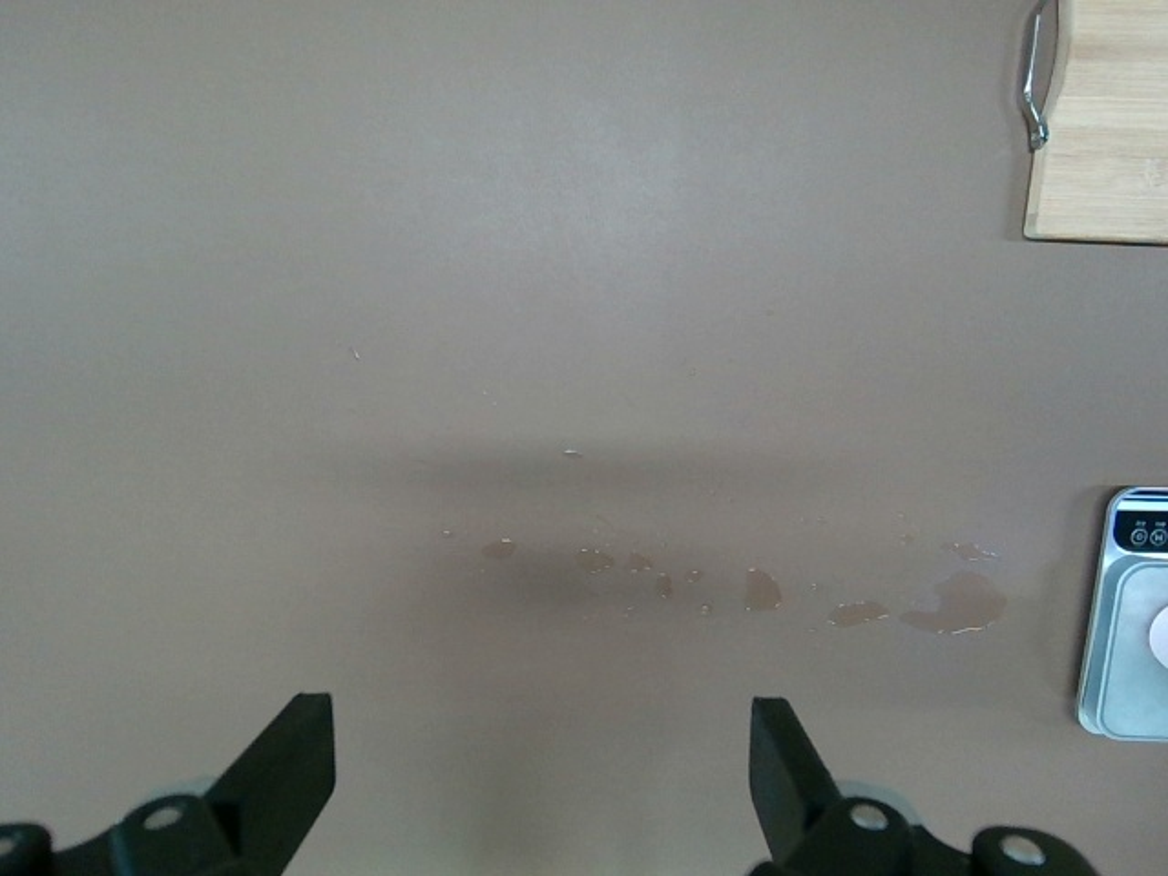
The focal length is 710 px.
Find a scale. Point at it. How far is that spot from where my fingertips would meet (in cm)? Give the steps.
Where the fingertips would meet: pixel (545, 713), depth ≈ 16.4 cm
Scale: pixel (1123, 639), depth ≈ 52.8 cm
Forward = object depth − fingertip depth = 52.8 − 16.4 = 36.4 cm
Right of the fingertips ≈ 41.2 cm
Down from the fingertips ≈ 8.4 cm
Straight-line distance = √(forward² + right² + down²) = √(36.4² + 41.2² + 8.4²) = 55.6 cm
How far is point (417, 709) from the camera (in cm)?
58.7
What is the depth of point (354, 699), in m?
0.587
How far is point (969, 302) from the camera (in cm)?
51.5
